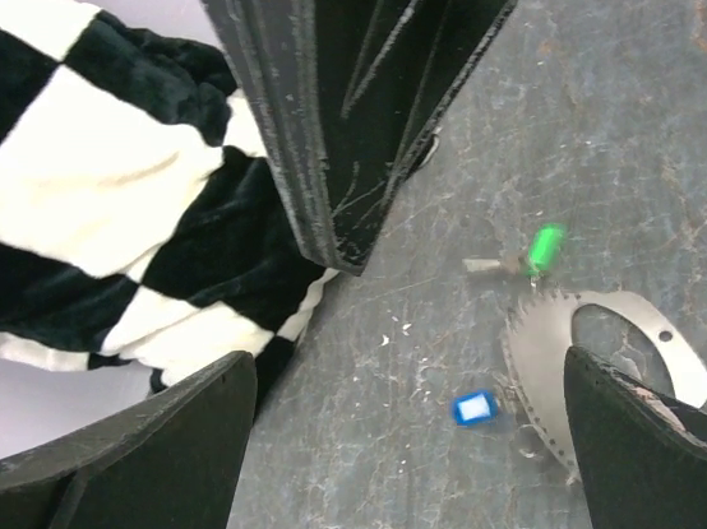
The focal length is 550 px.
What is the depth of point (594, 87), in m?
0.522
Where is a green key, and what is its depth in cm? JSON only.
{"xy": [550, 233], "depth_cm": 46.9}
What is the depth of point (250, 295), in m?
0.492
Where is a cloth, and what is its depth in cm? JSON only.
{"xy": [81, 246], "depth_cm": 45.3}
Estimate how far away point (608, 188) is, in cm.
46.5
